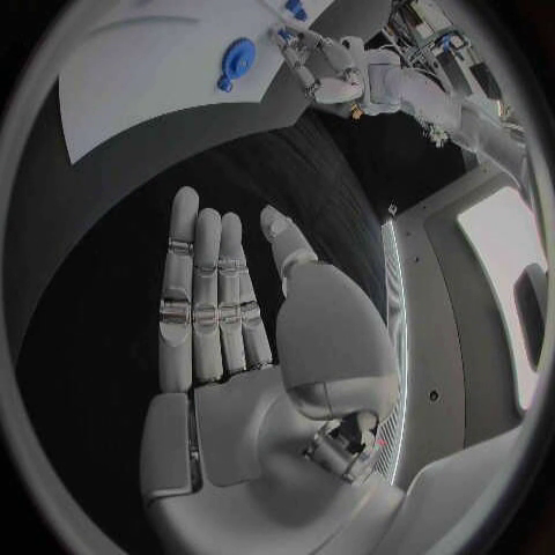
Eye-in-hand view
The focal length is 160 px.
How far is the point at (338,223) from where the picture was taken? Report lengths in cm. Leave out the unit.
131.7

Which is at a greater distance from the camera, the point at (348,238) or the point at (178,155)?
point at (348,238)

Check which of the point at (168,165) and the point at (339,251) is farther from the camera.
point at (339,251)

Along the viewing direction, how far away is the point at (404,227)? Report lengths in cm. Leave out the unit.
215.2

